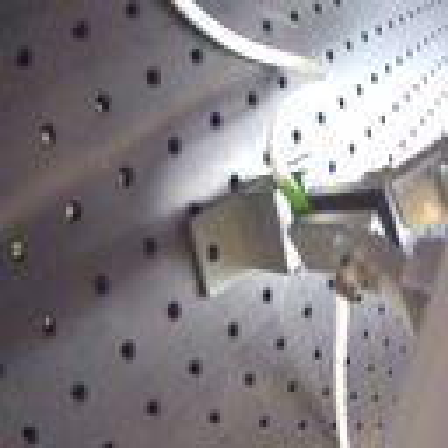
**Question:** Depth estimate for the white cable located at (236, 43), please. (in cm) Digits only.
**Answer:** 16.9

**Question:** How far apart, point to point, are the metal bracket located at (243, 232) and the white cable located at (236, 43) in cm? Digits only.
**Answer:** 6.9

